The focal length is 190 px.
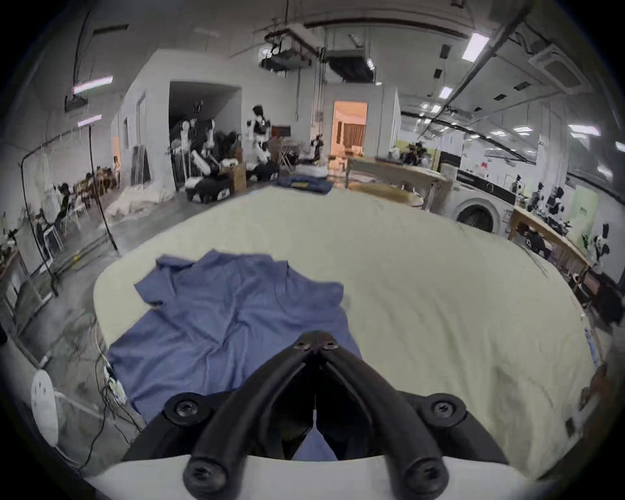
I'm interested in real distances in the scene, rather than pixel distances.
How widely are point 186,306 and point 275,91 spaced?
6051 mm

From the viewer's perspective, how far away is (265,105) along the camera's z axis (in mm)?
3966

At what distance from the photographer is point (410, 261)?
42.4cm

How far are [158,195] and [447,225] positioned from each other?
11.756ft

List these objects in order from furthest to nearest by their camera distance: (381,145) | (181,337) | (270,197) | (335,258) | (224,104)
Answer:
(381,145), (224,104), (270,197), (335,258), (181,337)

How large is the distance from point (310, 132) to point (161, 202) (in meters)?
4.674

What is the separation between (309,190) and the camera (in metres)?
0.845

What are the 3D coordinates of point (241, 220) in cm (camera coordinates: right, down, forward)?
(-21.8, -9.1, 53.8)

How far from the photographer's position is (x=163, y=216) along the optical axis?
195.0 cm

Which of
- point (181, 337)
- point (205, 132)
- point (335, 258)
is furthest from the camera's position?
point (205, 132)

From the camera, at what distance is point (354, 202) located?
0.784 metres

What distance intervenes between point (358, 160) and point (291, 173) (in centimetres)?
292.5

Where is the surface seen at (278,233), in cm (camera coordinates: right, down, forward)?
(-9.0, -4.5, 48.6)

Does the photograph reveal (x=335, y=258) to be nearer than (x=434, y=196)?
Yes

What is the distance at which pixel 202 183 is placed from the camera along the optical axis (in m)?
2.102

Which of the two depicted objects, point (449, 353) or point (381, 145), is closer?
point (449, 353)

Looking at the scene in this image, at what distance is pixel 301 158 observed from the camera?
349.0cm

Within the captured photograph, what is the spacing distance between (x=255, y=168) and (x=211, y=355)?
3529mm

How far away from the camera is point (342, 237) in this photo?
49.5cm

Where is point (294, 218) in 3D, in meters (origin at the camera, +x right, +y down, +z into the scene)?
(-0.058, -0.102, 0.576)

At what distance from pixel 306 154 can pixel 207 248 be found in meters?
3.590

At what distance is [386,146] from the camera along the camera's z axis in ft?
16.384

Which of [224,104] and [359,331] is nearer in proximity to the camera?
[359,331]
